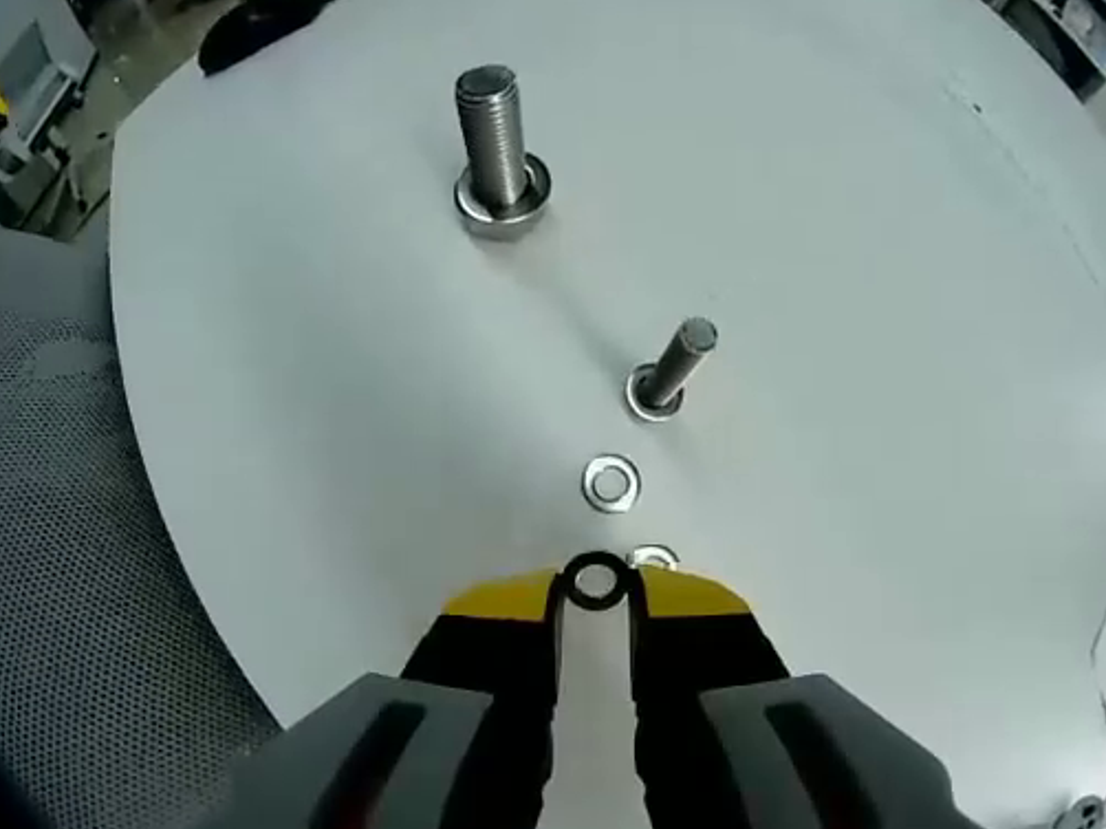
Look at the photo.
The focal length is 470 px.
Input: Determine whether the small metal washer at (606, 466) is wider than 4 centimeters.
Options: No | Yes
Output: No
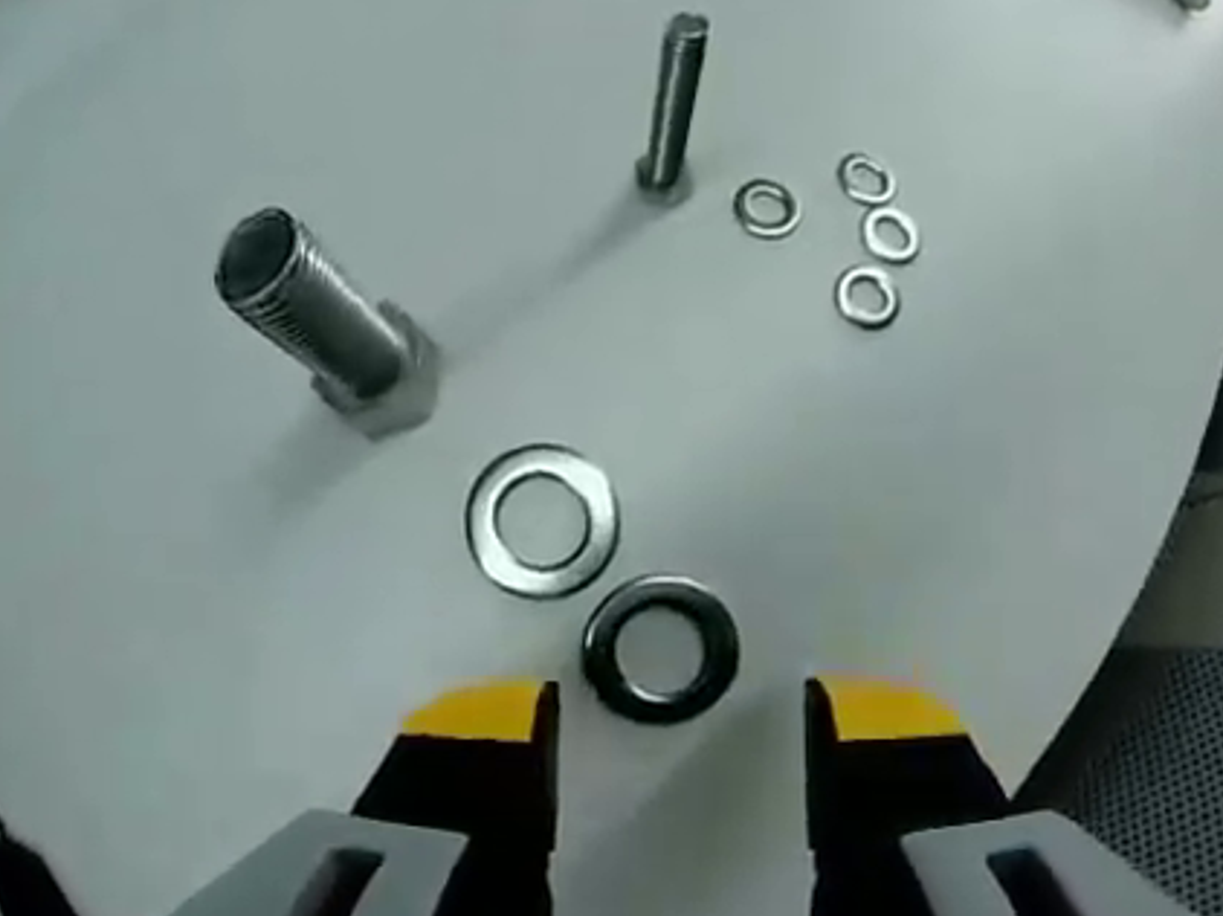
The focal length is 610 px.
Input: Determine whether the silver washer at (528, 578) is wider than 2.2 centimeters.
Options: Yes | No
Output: Yes
